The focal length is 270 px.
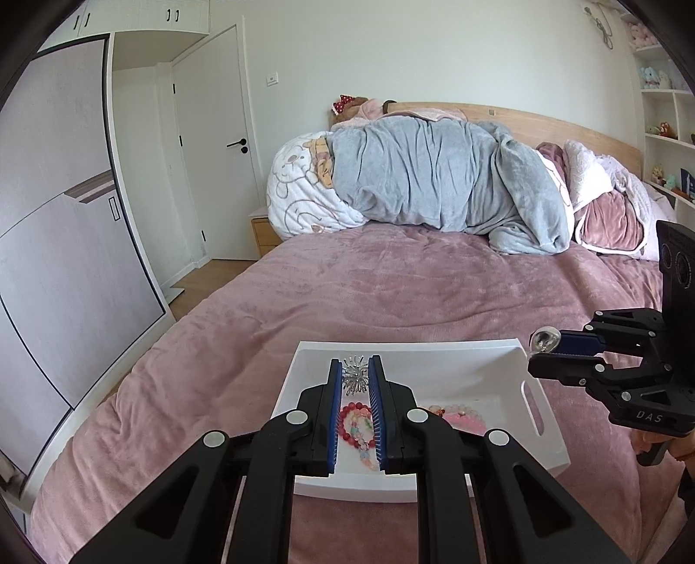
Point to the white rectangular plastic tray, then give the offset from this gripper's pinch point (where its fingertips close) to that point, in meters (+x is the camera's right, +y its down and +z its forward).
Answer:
[545, 438], offset (0.200, 0.108, 0.060)

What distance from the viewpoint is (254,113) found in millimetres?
1415

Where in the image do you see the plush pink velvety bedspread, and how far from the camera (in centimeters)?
(391, 295), 58.8 centimeters

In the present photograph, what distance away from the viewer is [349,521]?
216 millimetres

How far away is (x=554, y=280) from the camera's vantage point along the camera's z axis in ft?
1.714

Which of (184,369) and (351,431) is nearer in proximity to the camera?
(351,431)

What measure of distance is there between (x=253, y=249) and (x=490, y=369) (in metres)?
2.136

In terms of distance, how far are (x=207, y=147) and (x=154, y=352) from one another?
6.515ft

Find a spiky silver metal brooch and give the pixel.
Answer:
(355, 378)

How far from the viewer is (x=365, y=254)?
29.79 inches

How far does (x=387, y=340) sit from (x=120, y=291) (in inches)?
59.55

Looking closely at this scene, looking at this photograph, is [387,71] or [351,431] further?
[387,71]

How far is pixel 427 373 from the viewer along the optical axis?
325mm

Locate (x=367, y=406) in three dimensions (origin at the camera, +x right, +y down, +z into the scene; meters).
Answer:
(0.023, 0.149, 0.351)

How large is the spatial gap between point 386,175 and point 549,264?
1.894 ft

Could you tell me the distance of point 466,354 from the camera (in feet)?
0.995

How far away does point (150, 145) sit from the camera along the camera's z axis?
1468 millimetres

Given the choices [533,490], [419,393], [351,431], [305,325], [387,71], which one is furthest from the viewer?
[387,71]

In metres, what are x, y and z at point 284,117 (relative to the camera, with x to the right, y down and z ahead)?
(-0.420, -1.166, 1.382)

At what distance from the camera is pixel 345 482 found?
0.178 meters
